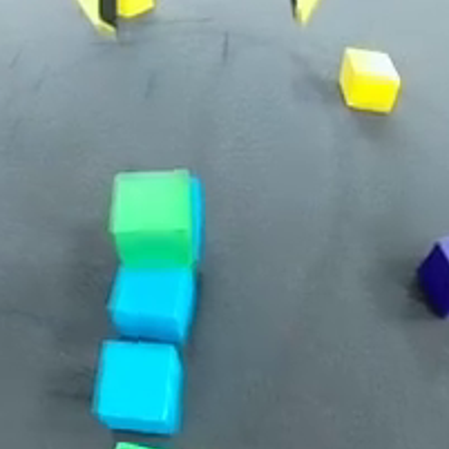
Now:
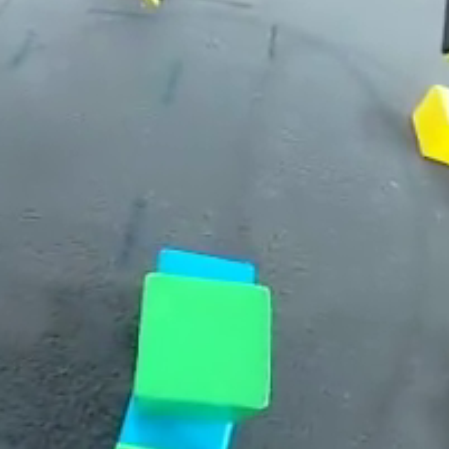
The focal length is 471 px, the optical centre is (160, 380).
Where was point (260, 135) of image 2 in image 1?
[214, 112]
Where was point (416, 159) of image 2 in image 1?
[343, 110]
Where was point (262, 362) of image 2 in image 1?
[184, 215]
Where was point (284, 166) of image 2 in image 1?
[233, 130]
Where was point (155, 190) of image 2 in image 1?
[140, 159]
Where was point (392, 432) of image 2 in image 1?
[330, 296]
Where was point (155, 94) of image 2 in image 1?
[137, 97]
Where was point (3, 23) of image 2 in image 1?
[23, 62]
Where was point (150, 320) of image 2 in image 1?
[117, 203]
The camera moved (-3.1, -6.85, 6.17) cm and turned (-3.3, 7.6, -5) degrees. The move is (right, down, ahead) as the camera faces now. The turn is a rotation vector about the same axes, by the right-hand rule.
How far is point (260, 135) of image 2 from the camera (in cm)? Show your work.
Same point in image 1: (214, 112)
Lens distortion: too large to triangulate
Estimated depth: about 19.1 cm
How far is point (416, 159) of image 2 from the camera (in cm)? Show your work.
Same point in image 1: (343, 110)
Lens distortion: too large to triangulate
Estimated depth: about 19.5 cm
